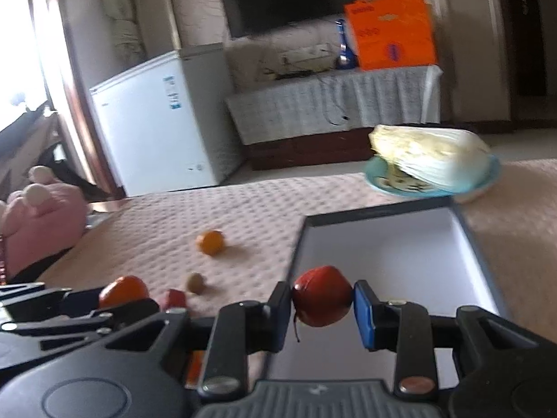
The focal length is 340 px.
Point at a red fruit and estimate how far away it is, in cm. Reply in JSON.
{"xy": [320, 293], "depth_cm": 13.3}
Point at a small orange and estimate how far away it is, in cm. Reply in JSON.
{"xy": [210, 242], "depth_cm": 42.8}
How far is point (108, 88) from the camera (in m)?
1.752
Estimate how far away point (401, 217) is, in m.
0.372
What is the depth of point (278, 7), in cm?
185.1
